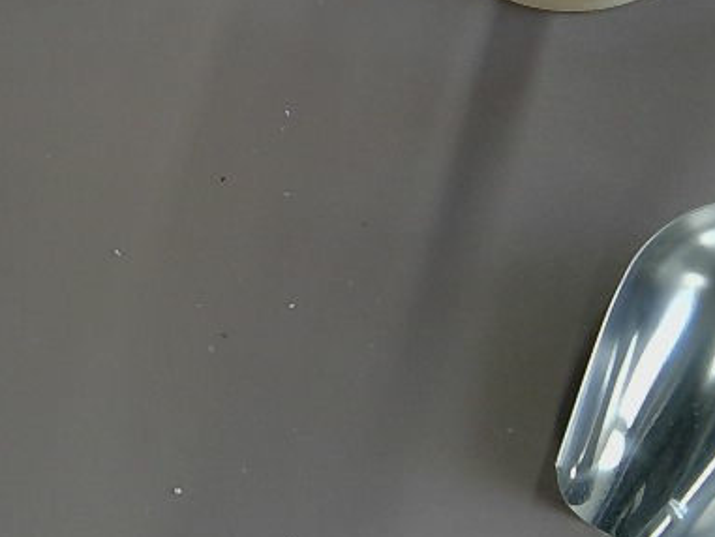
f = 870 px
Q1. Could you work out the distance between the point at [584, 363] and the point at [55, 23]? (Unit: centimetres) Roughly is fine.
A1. around 30 centimetres

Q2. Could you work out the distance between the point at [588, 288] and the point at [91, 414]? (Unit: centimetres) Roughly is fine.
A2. around 23 centimetres

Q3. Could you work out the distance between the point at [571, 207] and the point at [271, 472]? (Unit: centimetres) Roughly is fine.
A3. around 18 centimetres

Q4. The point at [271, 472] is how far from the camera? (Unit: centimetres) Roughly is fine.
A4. around 38 centimetres

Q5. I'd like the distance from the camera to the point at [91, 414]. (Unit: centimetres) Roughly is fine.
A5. around 38 centimetres

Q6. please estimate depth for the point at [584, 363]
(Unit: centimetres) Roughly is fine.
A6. around 39 centimetres

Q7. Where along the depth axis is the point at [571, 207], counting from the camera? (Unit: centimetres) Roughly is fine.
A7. around 40 centimetres

